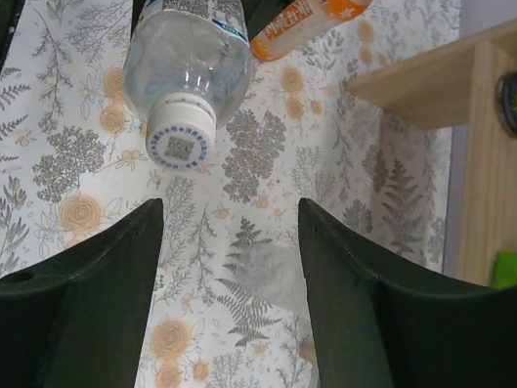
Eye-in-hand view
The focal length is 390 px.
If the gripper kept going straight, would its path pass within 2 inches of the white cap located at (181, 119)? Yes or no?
yes

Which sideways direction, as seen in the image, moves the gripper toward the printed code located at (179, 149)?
left

